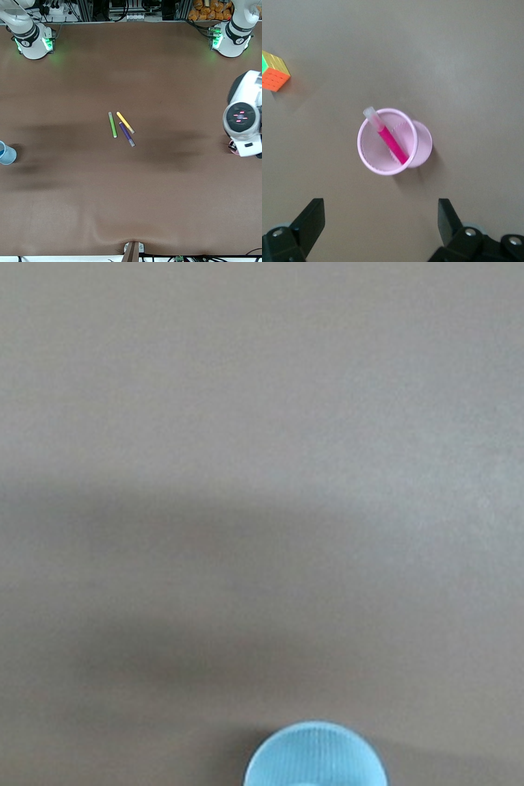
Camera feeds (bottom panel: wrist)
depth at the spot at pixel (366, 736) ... 397 mm.
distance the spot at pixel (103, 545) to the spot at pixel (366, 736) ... 184 mm.
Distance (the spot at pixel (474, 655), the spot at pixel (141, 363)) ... 244 mm.
